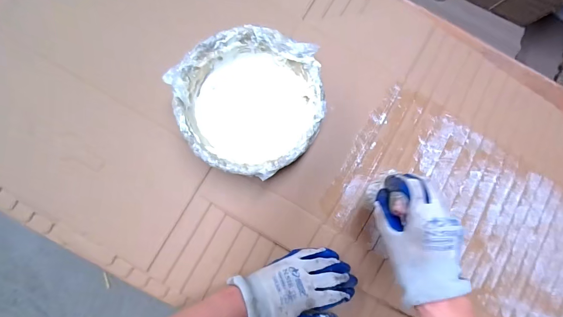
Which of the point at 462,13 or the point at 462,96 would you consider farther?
the point at 462,13

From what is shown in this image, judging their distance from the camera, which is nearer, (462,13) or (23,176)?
(23,176)

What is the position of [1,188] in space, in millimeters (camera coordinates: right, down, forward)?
(-404, 43, 448)

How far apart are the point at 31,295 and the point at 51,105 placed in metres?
1.09

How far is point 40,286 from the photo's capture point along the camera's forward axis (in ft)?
3.77

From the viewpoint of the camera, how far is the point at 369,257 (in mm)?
477

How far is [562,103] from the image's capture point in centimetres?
60.5

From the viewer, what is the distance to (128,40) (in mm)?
477

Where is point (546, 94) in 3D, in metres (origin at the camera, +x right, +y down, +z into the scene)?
(0.513, -0.125, 0.601)

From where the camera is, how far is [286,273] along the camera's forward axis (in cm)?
42.4

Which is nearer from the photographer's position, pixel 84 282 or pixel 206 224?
pixel 206 224

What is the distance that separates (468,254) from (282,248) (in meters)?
0.30

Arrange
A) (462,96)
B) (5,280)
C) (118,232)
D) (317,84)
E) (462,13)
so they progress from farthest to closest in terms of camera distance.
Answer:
(462,13)
(5,280)
(462,96)
(118,232)
(317,84)

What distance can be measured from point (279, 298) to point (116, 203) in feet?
0.89

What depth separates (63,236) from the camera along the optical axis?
457 millimetres

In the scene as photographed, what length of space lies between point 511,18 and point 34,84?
1622 mm

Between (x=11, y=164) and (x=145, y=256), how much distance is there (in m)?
0.23

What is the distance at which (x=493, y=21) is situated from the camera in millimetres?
1331

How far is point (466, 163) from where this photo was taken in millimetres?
504

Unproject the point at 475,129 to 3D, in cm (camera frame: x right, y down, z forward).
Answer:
(32.1, -4.9, 51.5)

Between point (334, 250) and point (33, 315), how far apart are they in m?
1.28

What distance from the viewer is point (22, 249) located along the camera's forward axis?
114.3 centimetres

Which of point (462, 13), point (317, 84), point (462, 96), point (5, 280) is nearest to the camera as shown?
point (317, 84)
